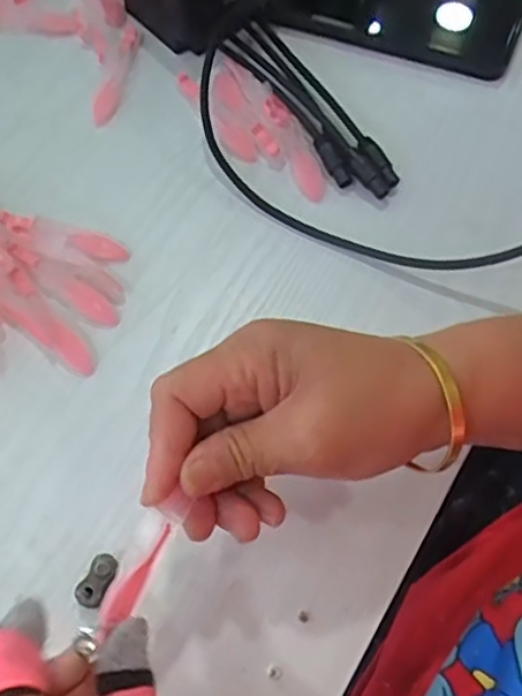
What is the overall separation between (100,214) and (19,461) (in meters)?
0.15

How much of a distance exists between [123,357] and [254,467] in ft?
0.42

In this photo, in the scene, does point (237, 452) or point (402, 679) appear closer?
point (237, 452)

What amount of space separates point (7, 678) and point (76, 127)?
1.078 ft

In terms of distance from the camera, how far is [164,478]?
244 mm

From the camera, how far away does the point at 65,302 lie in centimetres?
36.1

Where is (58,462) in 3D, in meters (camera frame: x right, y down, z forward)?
(-0.098, 0.055, 0.320)

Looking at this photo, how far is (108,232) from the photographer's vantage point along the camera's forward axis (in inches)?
15.32

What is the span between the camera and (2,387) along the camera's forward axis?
0.34 meters

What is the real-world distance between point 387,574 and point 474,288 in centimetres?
15.7

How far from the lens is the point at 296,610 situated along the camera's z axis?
29.2 cm

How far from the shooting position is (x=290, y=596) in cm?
29.5

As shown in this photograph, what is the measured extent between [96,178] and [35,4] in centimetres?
15.0

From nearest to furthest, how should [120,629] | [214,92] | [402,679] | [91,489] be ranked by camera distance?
[120,629] < [91,489] < [402,679] < [214,92]

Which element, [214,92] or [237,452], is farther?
[214,92]

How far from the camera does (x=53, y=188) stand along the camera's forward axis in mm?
401

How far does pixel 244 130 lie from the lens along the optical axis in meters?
0.41

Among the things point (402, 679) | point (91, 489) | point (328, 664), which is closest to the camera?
point (328, 664)

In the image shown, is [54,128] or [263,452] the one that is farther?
[54,128]

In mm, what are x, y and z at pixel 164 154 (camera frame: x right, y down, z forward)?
(-59, -116, 416)

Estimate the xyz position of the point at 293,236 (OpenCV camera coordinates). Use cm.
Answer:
(1.7, -6.1, 38.3)

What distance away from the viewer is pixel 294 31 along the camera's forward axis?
1.504 feet

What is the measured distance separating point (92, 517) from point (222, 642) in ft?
0.27
